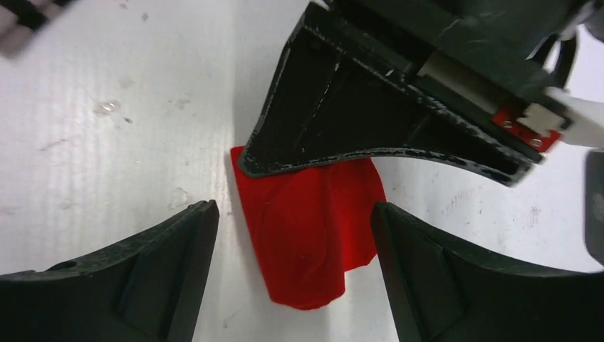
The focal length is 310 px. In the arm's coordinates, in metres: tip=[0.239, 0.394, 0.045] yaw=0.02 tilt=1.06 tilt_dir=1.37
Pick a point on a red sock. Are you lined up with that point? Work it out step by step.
Red sock: pixel (307, 206)
Where the gripper would land if lowered vertically: (280, 209)
Error right in the picture: about 0.015 m
Error up in the picture: about 0.002 m
Picture right, in the arm's axes = (cos(yaw), sin(yaw)) = (cos(0.02), sin(0.02)) = (1.000, 0.020)
Picture up, in the arm's axes = (-sin(yaw), cos(yaw)) = (-0.020, 1.000)
Move = error right * picture right + error up * picture up = 0.015 * (1.000, 0.020) + 0.002 * (-0.020, 1.000) = (0.015, 0.002) m
Goal = tip + move = (0.239, 0.394) + (0.015, 0.002) = (0.254, 0.396) m
Distance to move = sqrt(0.015^2 + 0.002^2) = 0.015 m
Lined up (within 0.02 m)? 0.015 < 0.02, so yes
